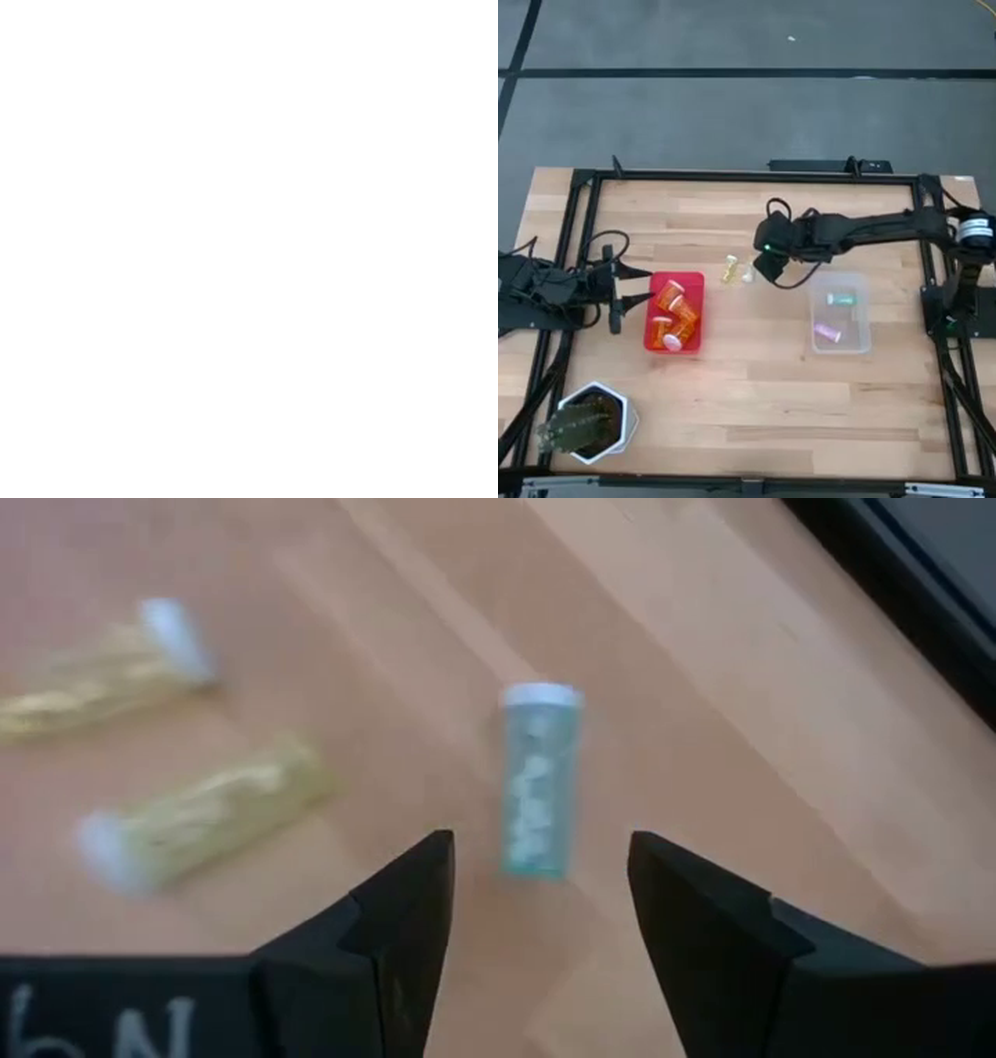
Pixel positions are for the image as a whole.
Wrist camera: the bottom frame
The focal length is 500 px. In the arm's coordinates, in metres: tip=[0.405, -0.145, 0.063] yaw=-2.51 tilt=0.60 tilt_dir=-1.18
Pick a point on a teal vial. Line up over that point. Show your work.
Teal vial: at (537, 778)
Going straight down, the gripper lands at: (494, 872)
Gap right in the image ≈ 0.012 m
Gap up in the image ≈ 0.030 m
Image right, in the arm's axes = (cos(yaw), sin(yaw)) = (cos(-2.51), sin(-2.51)) = (-0.807, -0.590)
Image up, in the arm's axes = (-sin(yaw), cos(yaw)) = (0.590, -0.807)
Move = gap right * image right + gap up * image up = 0.012 * (-0.807, -0.590) + 0.030 * (0.590, -0.807) = (0.008, -0.031) m
Goal = tip + move = (0.405, -0.145) + (0.008, -0.031) = (0.413, -0.176) m
Length of the move = sqrt(0.008^2 + (-0.031)^2) = 0.032 m
Lined up already (within 0.02 m)? 0.032 >= 0.02, so no
